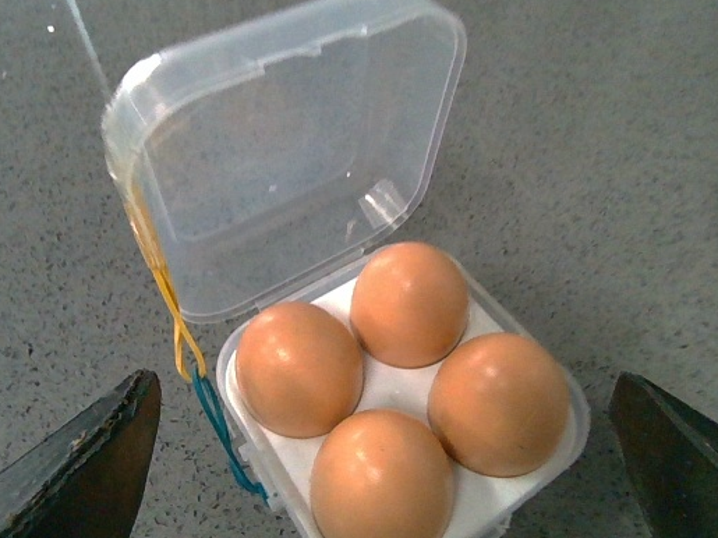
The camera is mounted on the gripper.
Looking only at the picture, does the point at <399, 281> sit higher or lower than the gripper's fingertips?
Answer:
Higher.
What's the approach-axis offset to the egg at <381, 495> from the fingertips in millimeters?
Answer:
13 millimeters.
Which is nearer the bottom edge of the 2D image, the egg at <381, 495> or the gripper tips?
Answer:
The egg at <381, 495>.
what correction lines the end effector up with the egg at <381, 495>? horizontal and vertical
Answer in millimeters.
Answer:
4 millimeters to the right, 47 millimeters down.
